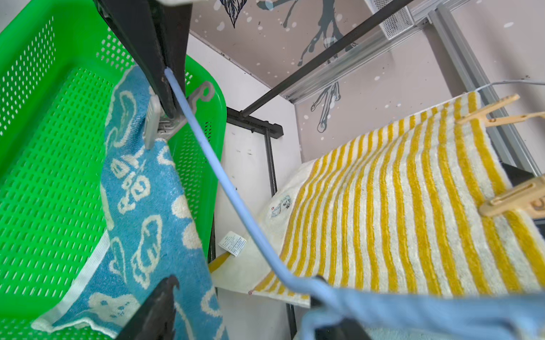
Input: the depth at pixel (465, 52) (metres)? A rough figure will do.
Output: 0.53 m.
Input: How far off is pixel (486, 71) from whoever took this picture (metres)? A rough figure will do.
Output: 0.54 m.
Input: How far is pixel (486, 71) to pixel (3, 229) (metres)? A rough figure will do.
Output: 0.82 m.
